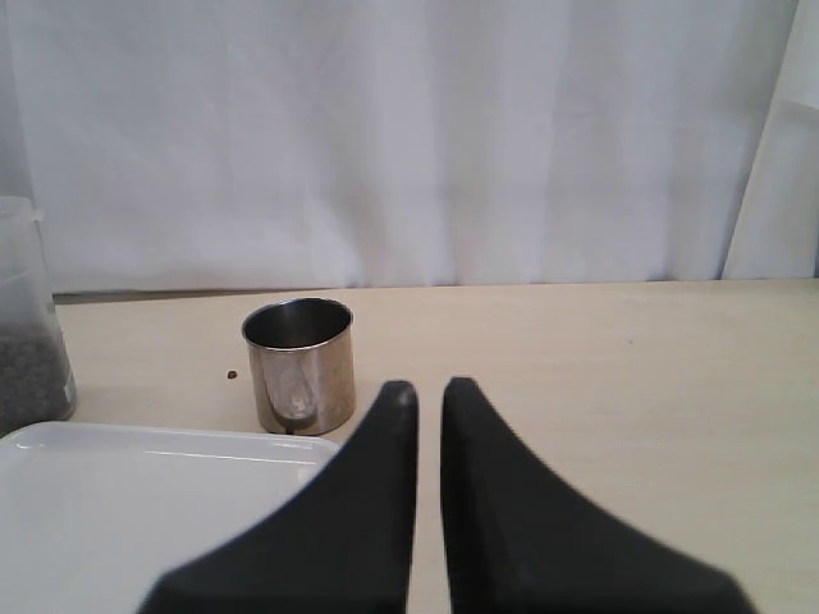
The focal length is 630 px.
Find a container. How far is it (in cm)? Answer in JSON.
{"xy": [39, 393], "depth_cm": 49.5}
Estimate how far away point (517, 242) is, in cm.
72.0
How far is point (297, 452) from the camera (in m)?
0.457
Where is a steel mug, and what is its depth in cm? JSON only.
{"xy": [300, 338], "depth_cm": 52.9}
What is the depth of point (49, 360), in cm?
49.7
